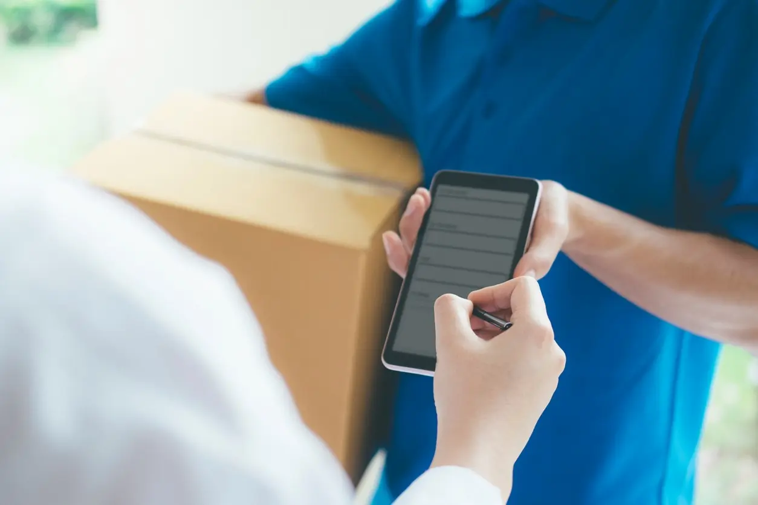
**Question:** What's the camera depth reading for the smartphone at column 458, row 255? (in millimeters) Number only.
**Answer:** 794

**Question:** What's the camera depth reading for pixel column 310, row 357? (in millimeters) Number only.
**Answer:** 860

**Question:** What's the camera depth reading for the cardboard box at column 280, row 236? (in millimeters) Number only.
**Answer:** 817

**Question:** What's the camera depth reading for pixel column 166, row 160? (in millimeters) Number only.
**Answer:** 910

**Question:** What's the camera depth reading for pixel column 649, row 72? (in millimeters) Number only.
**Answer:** 760

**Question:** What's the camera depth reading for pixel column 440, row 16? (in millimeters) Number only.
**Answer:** 882

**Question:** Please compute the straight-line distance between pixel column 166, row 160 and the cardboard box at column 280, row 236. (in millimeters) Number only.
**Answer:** 156

